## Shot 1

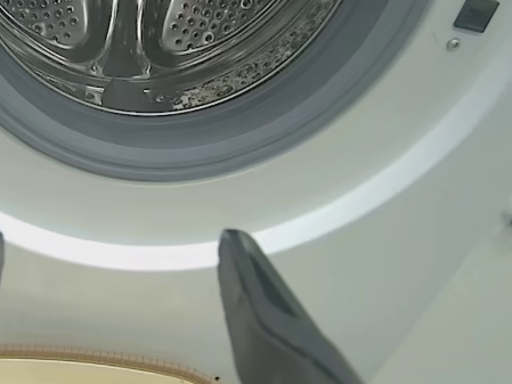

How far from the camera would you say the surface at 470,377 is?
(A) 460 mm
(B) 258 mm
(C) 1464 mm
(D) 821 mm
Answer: D
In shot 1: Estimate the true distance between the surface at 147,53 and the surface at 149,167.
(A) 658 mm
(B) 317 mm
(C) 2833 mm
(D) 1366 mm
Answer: B
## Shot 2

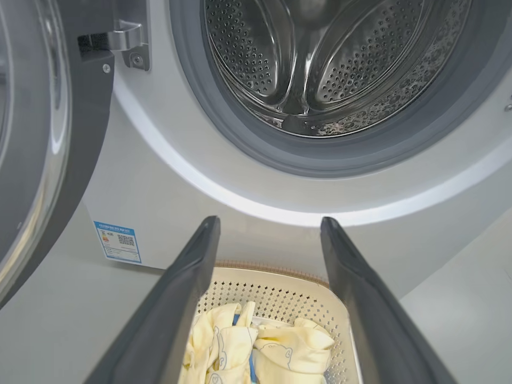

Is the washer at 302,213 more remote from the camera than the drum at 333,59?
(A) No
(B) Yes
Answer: A
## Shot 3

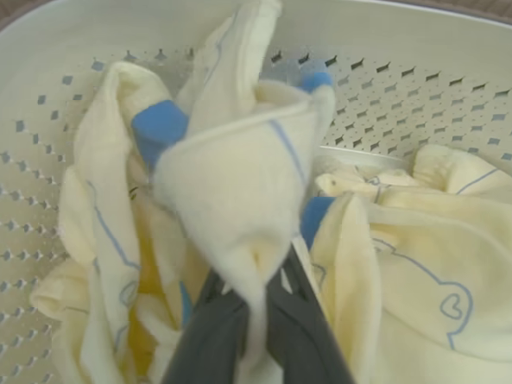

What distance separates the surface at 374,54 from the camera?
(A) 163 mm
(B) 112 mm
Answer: A
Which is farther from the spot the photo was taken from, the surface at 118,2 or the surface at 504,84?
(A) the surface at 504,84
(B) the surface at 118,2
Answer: A
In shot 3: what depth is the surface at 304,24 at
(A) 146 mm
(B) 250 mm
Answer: A
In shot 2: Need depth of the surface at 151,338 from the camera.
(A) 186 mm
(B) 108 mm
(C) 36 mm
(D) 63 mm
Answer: D
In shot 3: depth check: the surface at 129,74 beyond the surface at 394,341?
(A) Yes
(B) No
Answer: B
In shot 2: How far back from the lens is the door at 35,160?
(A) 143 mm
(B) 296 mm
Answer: A
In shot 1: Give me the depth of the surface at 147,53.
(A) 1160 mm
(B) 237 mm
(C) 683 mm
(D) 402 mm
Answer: C
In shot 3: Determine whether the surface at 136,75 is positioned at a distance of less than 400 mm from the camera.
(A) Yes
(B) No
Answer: A
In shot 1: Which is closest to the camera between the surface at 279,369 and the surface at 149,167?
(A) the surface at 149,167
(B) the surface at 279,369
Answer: B
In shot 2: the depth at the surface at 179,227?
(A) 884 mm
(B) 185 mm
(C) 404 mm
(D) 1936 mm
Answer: C
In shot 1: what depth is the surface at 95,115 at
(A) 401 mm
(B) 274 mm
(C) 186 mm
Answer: A
